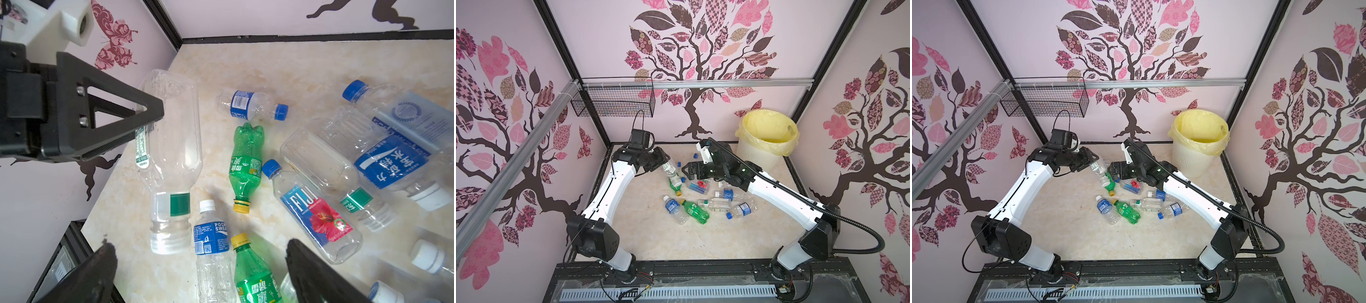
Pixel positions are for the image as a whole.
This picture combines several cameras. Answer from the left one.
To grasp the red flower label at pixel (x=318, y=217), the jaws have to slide right.
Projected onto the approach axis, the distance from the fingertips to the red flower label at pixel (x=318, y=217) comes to 12.3 centimetres.
